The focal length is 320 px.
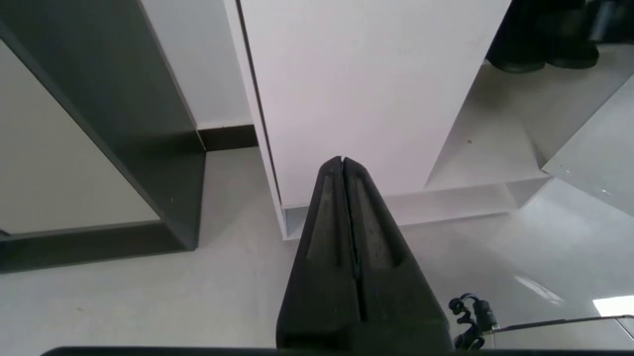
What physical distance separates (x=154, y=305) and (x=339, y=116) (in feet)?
1.34

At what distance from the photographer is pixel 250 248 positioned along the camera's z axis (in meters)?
0.54

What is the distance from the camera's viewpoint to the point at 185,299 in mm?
495

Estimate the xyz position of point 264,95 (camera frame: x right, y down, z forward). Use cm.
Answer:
(-4.5, -7.7, 28.3)

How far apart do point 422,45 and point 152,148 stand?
338 millimetres

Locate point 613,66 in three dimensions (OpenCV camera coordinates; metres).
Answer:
(0.331, -0.130, 0.355)

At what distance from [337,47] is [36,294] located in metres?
0.59

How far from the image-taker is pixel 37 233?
1.388 feet

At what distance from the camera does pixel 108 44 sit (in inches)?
13.04

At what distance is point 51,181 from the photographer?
0.34 m

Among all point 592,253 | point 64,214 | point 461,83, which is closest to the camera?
point 461,83

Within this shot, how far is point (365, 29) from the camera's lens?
9.52 inches

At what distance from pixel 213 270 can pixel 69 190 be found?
23.8cm

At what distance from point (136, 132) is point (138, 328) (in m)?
0.29

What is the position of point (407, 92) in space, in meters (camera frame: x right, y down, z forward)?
(0.086, -0.085, 0.301)

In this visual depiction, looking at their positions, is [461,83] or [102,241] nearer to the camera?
[461,83]

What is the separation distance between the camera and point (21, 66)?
0.23 metres

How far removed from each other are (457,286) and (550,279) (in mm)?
155

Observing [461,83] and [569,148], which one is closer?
[461,83]

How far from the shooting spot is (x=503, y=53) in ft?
1.10

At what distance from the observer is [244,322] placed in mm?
475

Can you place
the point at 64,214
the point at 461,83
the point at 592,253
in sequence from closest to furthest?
the point at 461,83
the point at 64,214
the point at 592,253

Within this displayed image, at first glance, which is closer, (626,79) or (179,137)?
(626,79)
